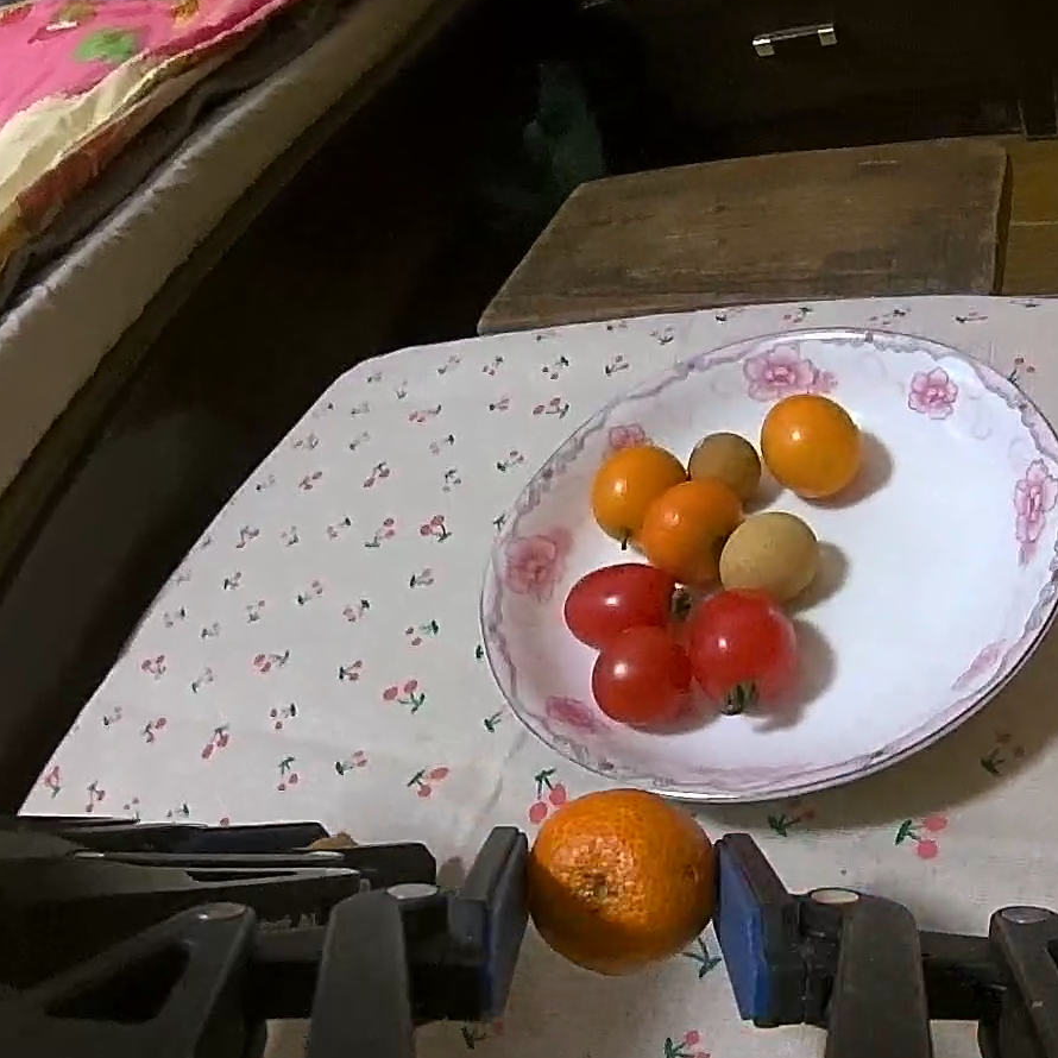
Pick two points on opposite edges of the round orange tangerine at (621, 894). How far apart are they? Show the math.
Real size ≈ 2.9 cm
Opposite edges: (621, 789), (621, 974)
Apparent size = 974 - 789 = 185 px
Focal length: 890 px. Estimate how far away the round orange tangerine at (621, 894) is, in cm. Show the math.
Depth = focal length × real size / apparent size = 890 × 2.9 / 185 = 14.0 cm
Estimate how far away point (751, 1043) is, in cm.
20.5
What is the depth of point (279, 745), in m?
0.328
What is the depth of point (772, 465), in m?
0.286
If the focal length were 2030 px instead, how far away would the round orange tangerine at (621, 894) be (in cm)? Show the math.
Depth = focal length × real size / apparent size = 2030 × 2.9 / 185 = 31.8 cm
